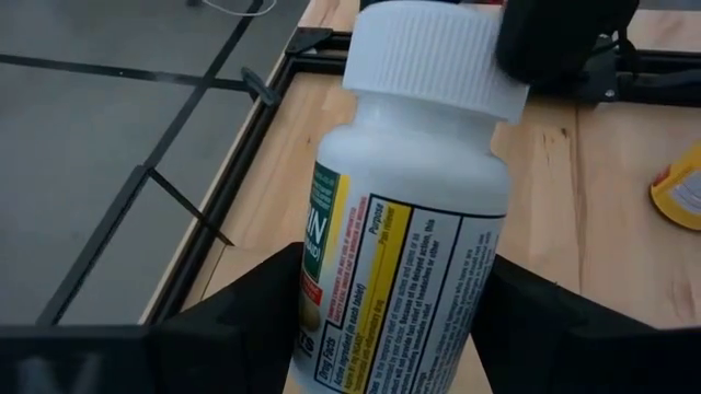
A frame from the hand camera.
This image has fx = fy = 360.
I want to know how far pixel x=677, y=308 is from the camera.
The range from the camera to pixel x=677, y=308 is 317 millimetres.
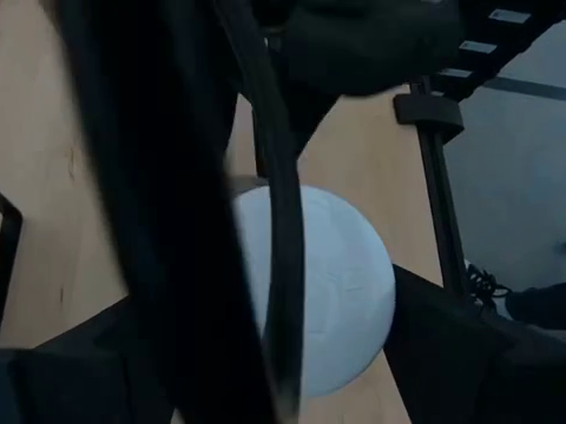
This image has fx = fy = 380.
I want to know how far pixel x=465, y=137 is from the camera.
The range from the camera to pixel x=465, y=137 is 1504 millimetres.
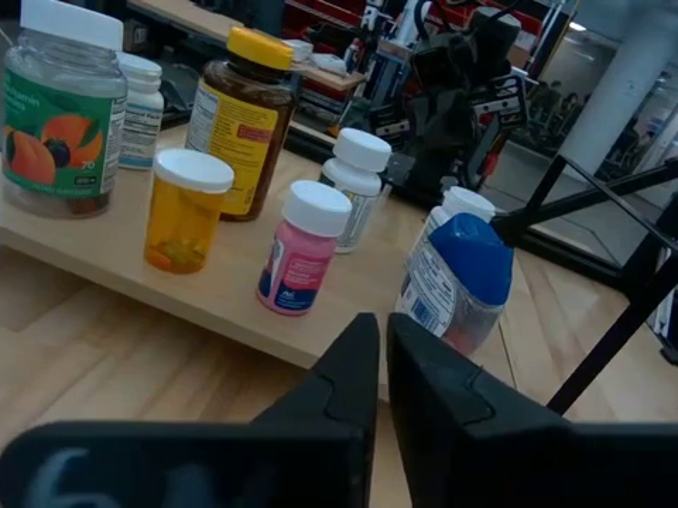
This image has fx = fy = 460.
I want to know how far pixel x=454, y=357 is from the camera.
The range from the camera to pixel x=454, y=357 is 79 millimetres.
